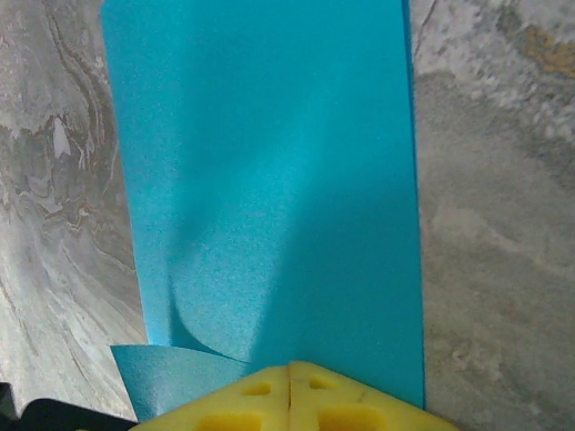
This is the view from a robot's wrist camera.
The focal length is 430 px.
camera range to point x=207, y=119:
0.110 metres
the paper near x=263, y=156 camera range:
0.096 metres
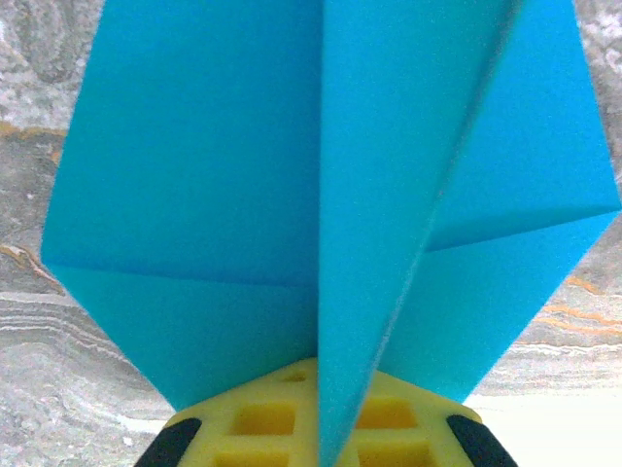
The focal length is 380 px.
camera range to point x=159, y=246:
0.062 metres
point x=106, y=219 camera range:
0.061 metres
